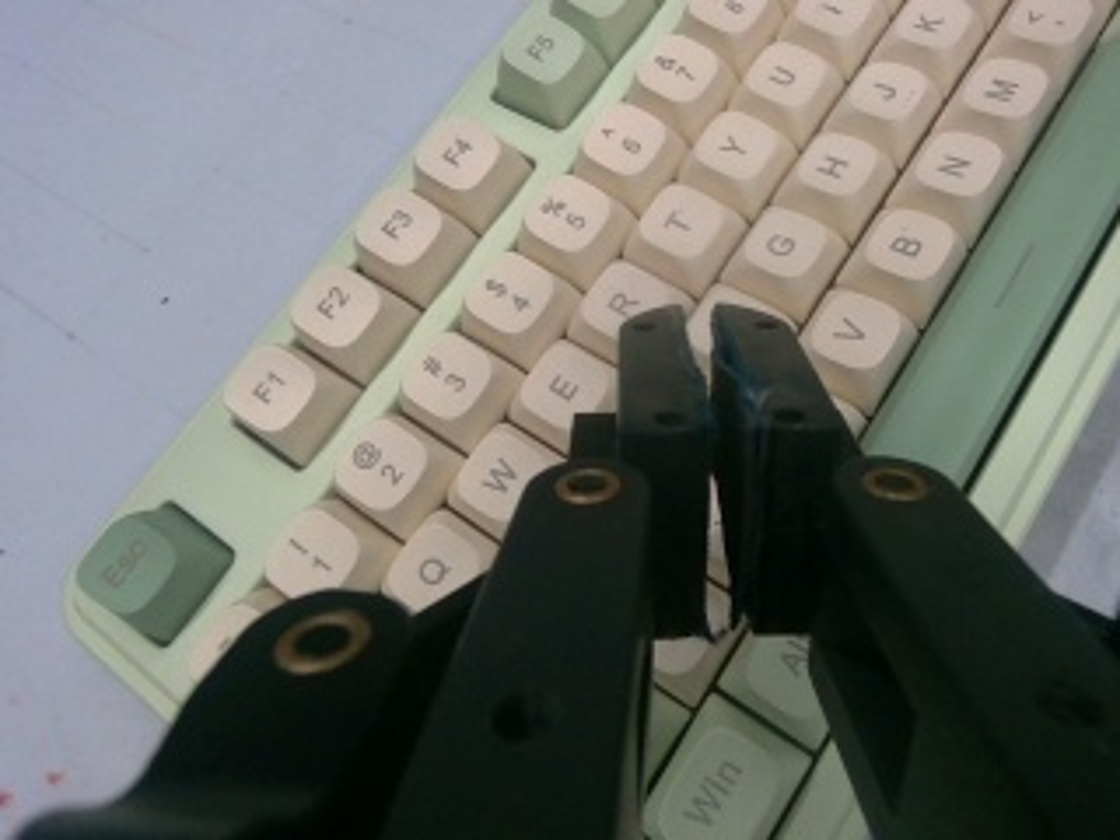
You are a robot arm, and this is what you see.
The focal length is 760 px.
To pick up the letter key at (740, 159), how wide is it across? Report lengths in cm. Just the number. 1.6
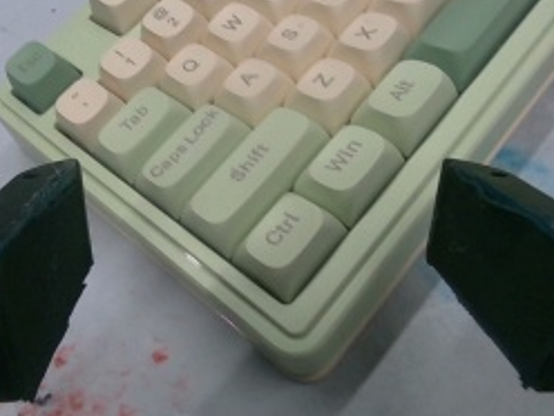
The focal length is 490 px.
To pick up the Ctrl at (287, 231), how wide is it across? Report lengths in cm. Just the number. 2.1
